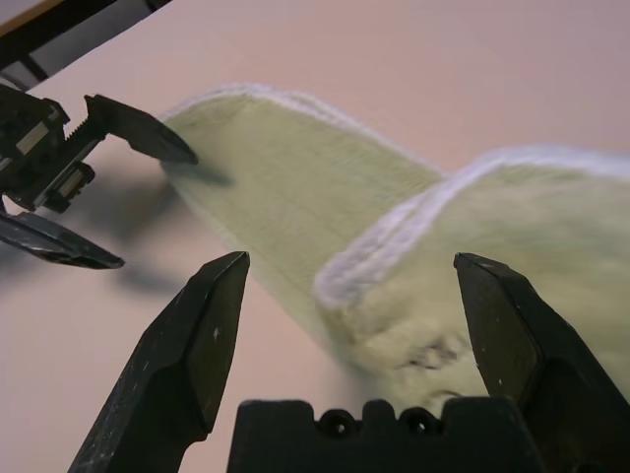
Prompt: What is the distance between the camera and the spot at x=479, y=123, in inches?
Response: 9.0 inches

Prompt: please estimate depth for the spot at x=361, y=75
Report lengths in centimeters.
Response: 29.3 centimeters

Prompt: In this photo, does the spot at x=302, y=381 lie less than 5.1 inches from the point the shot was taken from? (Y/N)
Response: N

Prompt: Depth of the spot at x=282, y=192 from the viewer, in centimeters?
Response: 23.8 centimeters

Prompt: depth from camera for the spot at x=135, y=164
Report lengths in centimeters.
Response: 31.3 centimeters

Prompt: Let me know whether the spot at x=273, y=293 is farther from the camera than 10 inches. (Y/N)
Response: N

